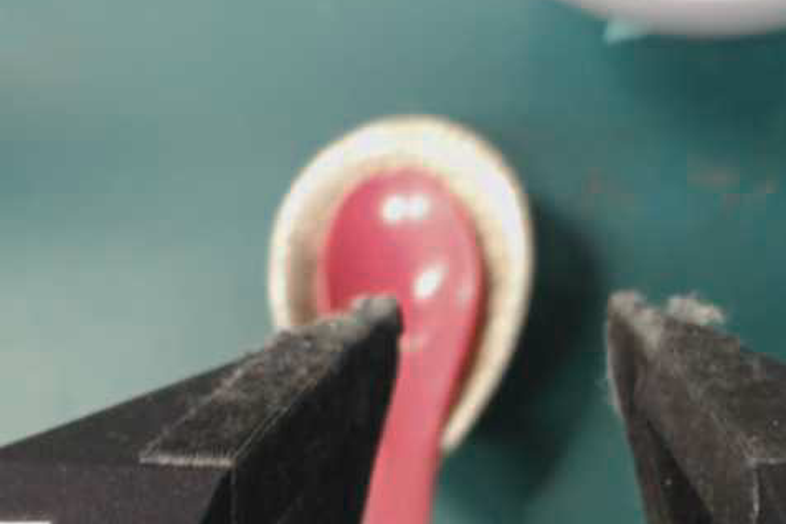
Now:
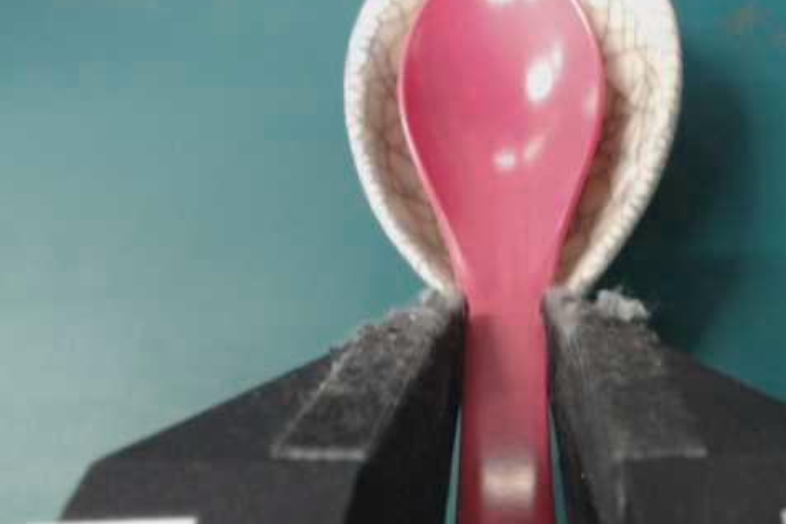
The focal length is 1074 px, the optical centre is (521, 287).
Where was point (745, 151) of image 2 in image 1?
[596, 297]
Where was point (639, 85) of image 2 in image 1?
[502, 263]
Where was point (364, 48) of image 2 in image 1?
[286, 244]
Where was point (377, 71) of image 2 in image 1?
[296, 262]
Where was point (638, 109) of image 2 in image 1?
[501, 283]
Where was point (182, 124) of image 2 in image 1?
[152, 288]
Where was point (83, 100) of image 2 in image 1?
[71, 269]
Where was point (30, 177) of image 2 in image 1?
[33, 338]
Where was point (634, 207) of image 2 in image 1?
[494, 370]
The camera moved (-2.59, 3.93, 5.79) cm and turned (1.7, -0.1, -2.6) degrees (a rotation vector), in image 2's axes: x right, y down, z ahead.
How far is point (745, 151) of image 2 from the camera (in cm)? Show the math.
Same point in image 1: (596, 297)
Lens distortion: small
Corrected for the turn = (596, 297) rotated by (-1.7, 0.1, 2.6) degrees = (597, 332)
Disparity in y = 332 - 151 = 181 px
Pixels from centre = 332 - 287 = 45 px
Depth = (focal length · move down - pixels from centre · move ahead) / disparity = (1074 · 3.93 - 45 · 5.79) / 181 = (4220.82 - 260.55) / 181 = 3960.27 / 181 = 21.9 cm
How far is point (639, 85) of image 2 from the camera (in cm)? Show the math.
Same point in image 1: (502, 263)
Lens distortion: small
Corrected for the turn = (502, 263) rotated by (-1.7, 0.1, 2.6) degrees = (504, 294)
Disparity in y = 294 - 85 = 209 px
Pixels from centre = 294 - 287 = 7 px
Depth = (focal length · move down - pixels from centre · move ahead) / disparity = (1074 · 3.93 - 7 · 5.79) / 209 = (4220.82 - 40.53) / 209 = 4180.29 / 209 = 20.0 cm
